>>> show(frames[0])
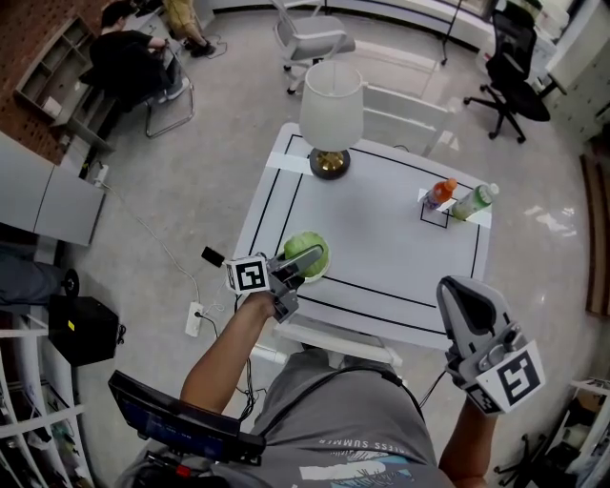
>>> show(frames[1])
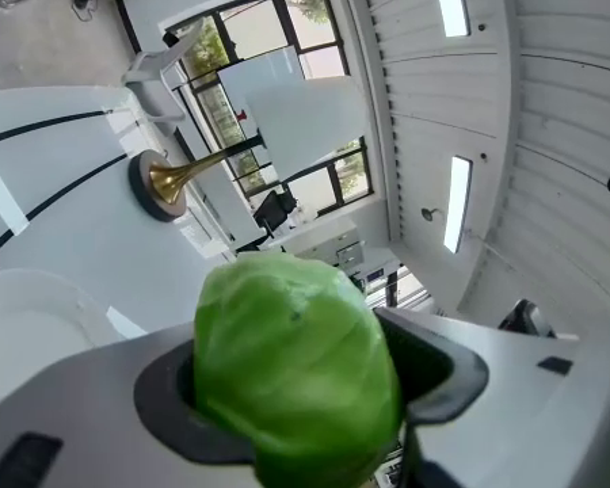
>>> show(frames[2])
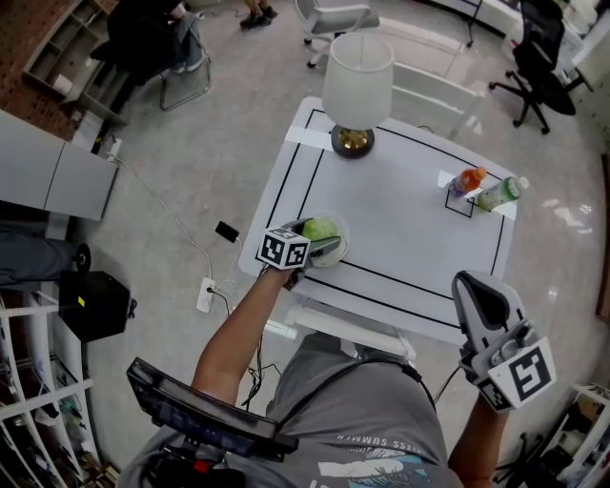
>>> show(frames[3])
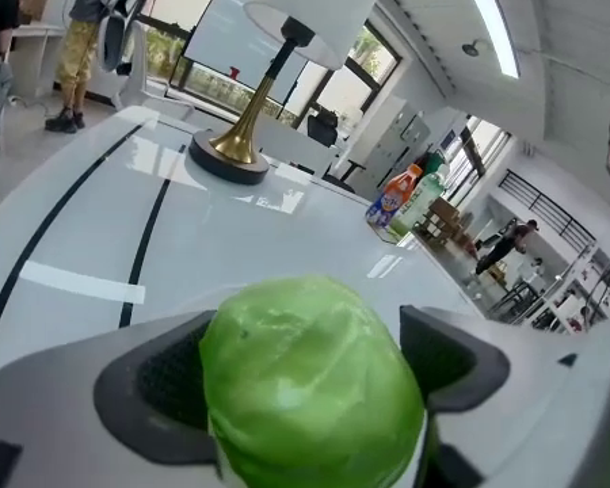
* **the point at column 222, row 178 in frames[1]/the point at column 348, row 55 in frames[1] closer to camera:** The point at column 222, row 178 in frames[1].
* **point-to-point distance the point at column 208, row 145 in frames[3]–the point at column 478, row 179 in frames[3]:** 24ft.
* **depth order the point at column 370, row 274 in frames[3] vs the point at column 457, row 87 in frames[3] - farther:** The point at column 457, row 87 in frames[3].
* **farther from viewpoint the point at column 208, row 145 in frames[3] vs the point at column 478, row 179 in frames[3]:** The point at column 478, row 179 in frames[3].
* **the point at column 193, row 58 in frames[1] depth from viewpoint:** 5ft.
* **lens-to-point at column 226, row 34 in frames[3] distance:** 4ft.
